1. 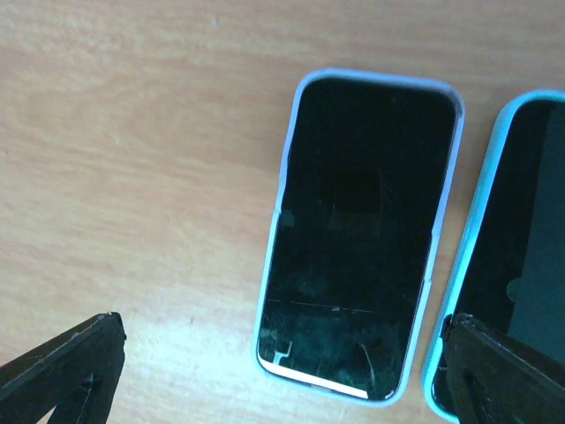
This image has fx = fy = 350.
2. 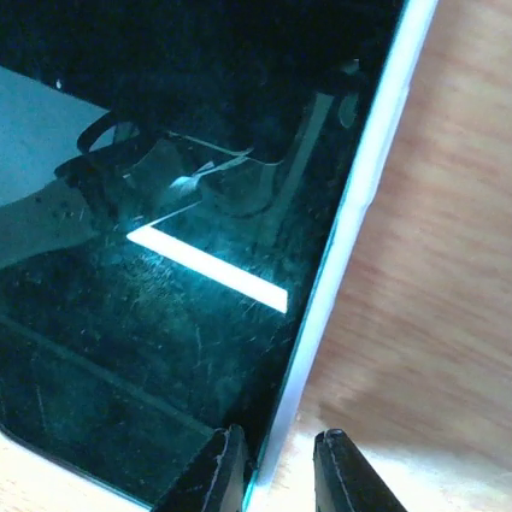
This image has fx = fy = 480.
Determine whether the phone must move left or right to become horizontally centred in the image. right
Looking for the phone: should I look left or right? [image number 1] right
